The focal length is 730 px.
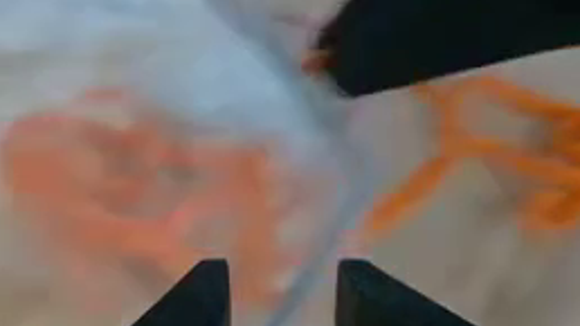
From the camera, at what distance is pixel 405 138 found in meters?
0.233

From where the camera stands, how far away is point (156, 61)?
0.745 feet

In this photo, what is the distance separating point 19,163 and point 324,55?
0.097 meters

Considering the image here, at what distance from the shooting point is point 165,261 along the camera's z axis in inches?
7.72

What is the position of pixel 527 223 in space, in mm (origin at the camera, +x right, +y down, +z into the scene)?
(70, 18, 227)

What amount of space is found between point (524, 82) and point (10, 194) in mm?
170

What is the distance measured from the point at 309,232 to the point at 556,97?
10.2cm

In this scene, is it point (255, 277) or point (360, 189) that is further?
point (360, 189)

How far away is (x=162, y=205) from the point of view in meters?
0.204

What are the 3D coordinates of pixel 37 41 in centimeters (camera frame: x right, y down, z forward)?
(-8.0, -3.8, 22.1)

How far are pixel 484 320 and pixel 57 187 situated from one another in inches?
4.91

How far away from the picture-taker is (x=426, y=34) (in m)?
0.151

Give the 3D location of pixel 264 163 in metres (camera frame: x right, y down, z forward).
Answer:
(-0.008, 0.000, 0.218)

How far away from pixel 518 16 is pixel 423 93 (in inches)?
3.70

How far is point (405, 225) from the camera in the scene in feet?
0.715

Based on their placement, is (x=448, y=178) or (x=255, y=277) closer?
(x=255, y=277)

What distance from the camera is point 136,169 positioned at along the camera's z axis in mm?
207

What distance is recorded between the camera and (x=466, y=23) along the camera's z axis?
150 mm

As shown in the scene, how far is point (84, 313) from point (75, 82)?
0.073 meters

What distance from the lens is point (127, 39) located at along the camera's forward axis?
229mm
